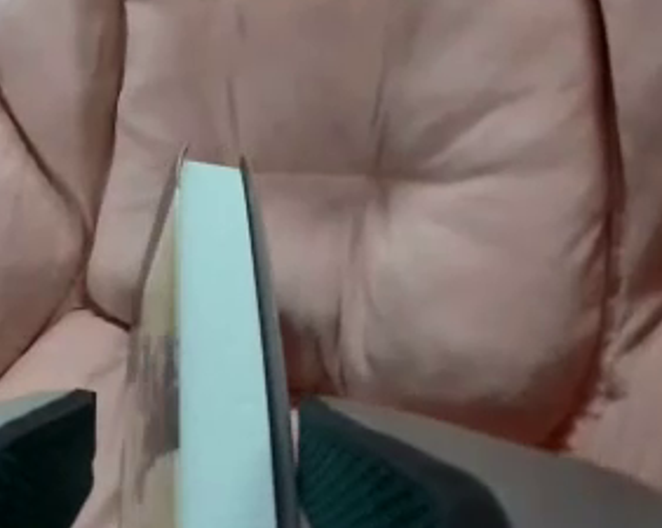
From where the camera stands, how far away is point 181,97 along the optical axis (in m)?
0.237

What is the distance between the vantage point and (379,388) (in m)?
0.203

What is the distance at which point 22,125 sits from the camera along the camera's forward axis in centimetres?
22.0

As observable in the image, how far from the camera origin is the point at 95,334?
0.834 ft

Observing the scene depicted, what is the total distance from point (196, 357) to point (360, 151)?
167 millimetres

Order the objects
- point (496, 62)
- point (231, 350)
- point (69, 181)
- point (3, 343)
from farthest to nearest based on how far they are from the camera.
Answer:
point (69, 181), point (3, 343), point (496, 62), point (231, 350)

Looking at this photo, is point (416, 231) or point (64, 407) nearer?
point (64, 407)

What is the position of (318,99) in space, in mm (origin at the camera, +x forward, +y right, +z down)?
(216, -3, -103)

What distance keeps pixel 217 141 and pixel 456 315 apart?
190mm

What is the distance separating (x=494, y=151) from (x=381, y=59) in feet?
0.273

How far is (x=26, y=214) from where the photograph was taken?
22.1 cm

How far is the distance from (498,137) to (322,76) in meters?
0.110

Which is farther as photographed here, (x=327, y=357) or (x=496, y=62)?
(x=327, y=357)

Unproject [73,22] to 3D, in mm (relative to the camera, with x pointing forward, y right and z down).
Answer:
(215, -212, -220)

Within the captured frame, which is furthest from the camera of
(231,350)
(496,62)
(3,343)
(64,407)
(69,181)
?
(69,181)

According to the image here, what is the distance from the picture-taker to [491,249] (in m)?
0.172

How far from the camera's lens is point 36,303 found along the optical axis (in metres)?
0.233

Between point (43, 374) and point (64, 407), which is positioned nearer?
point (64, 407)

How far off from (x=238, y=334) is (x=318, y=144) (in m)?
0.161

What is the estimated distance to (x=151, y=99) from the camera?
9.52 inches

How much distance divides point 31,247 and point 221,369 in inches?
10.18

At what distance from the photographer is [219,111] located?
23.5 centimetres

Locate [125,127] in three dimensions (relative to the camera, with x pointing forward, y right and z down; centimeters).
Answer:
(25.3, -16.9, -11.8)
